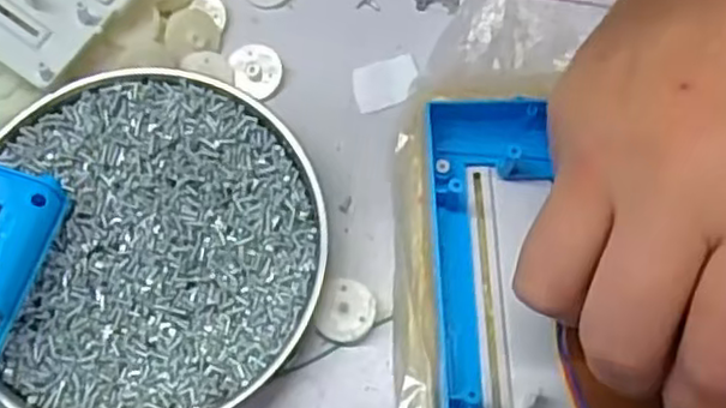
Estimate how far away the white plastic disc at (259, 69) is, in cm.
32.9
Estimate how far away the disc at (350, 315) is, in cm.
29.3
